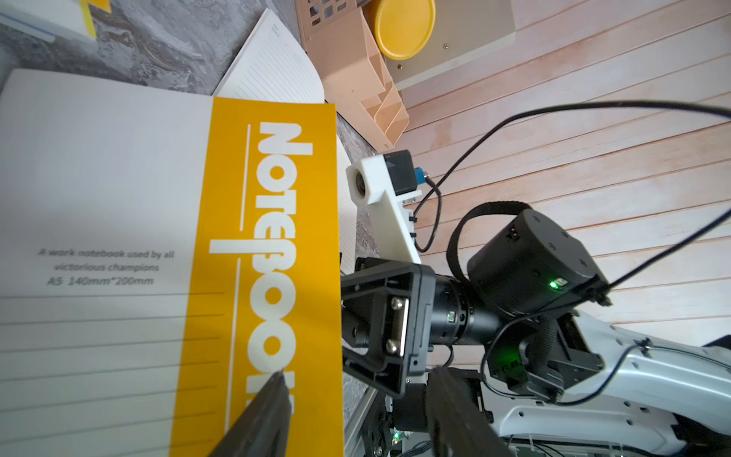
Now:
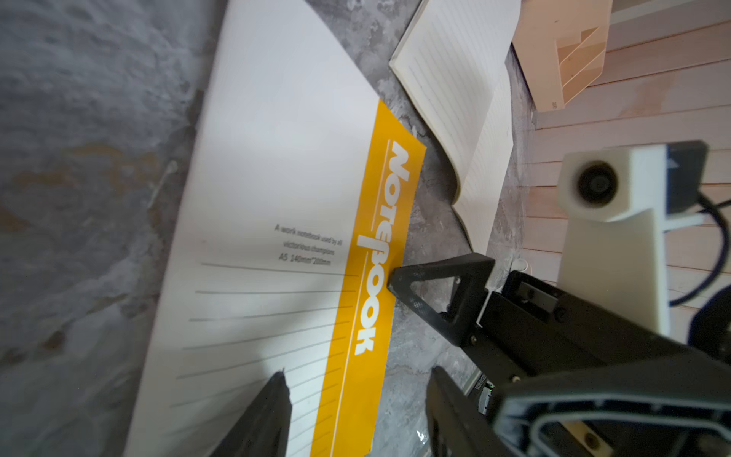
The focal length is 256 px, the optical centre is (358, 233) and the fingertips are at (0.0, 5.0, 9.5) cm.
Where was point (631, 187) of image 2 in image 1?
[367, 179]
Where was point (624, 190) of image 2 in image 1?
[365, 182]
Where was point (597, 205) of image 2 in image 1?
[363, 195]
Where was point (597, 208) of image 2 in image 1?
[364, 196]
